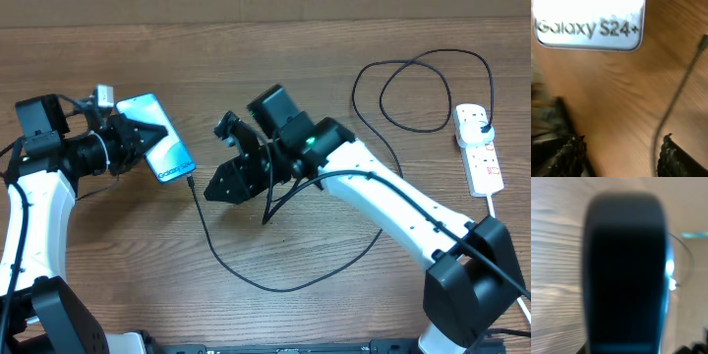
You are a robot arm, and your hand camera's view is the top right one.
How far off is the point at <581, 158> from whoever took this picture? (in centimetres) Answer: 8.8 cm
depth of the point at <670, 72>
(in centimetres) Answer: 25.4 cm
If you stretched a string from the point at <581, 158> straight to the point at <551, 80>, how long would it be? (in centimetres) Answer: 49.1 cm
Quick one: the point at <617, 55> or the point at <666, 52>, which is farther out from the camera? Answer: the point at <617, 55>
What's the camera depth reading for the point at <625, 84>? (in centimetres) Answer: 31.6 cm
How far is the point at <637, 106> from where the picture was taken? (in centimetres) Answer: 29.4 cm
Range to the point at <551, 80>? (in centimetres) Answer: 53.0 cm
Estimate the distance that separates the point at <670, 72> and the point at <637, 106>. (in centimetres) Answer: 8.6 cm
